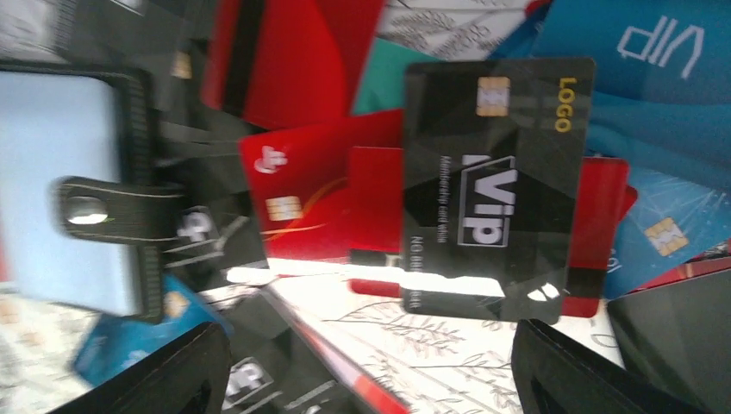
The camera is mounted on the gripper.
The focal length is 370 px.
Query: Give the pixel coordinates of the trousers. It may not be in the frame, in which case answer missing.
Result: missing
Query: Find the distance between the black VIP card and the camera. Round it. Don't use digits. It may not be in the frame, in which case answer missing.
Result: twelve centimetres
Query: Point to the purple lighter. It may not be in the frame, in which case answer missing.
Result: missing
